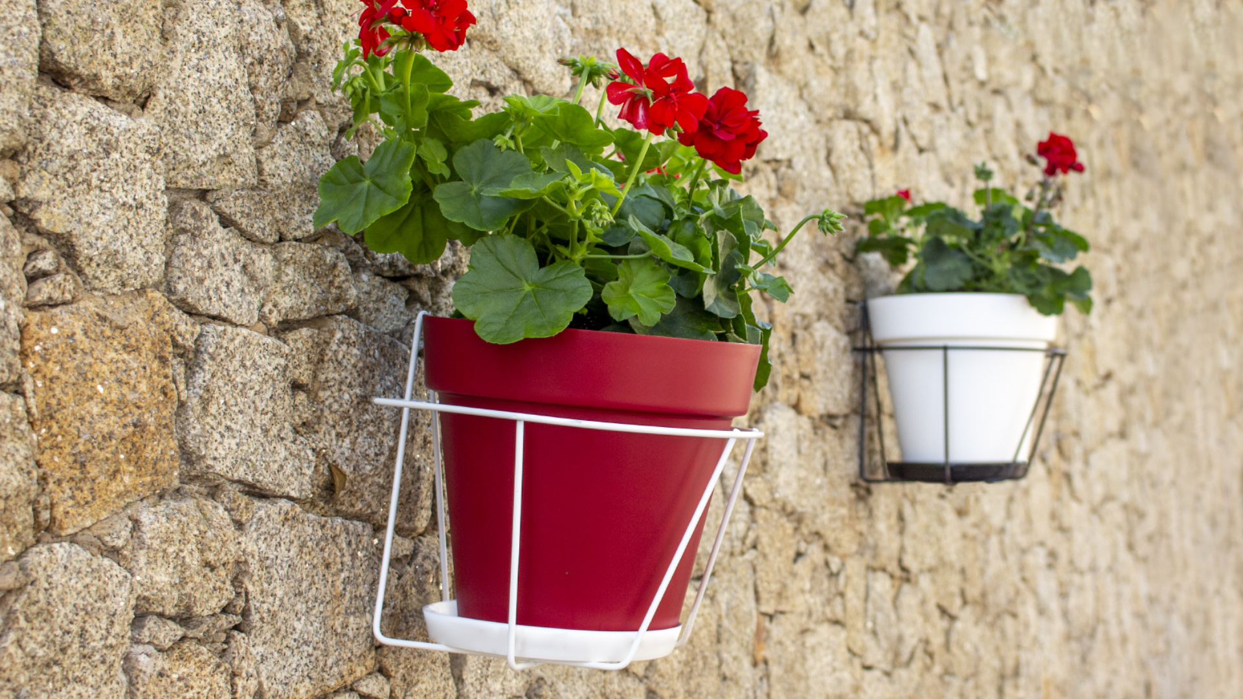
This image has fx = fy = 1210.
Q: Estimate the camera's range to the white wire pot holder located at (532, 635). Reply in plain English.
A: The white wire pot holder located at (532, 635) has a depth from the camera of 27.2 in.
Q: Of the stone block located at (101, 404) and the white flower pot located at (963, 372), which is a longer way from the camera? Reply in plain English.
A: For the stone block located at (101, 404) versus the white flower pot located at (963, 372), the deeper object is the white flower pot.
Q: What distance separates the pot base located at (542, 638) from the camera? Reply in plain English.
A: The z-distance from the camera to the pot base located at (542, 638) is 27.2 in.
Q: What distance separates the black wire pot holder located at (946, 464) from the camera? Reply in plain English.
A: The camera sees the black wire pot holder located at (946, 464) at a depth of 47.5 in.
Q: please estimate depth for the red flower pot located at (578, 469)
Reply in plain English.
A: The red flower pot located at (578, 469) sits 27.1 in from the camera.
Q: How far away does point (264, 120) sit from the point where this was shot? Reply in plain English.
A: Along the camera's viewing axis, point (264, 120) is 28.2 in out.
